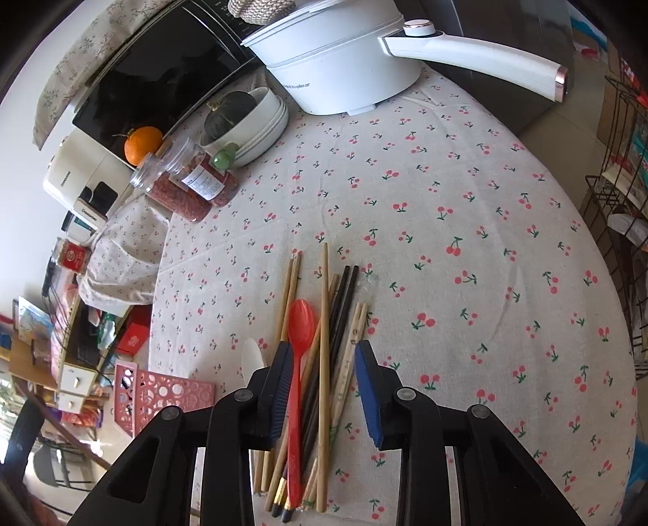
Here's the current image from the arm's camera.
Q1. Say whether the point at (292,213) sits closer to the lens than the point at (271,419) does. (yes/no)
A1. no

Q2. So how far away from us is the point at (413,379) in this picture? Tell me briefly.
A2. Estimated at 15.9 cm.

Q3. Tell me whether the point at (337,141) is closer to the camera than the point at (367,219). (yes/no)
A3. no

Q4. depth of the point at (150,109)
Tell me briefly.
A4. I'd estimate 32.6 cm.

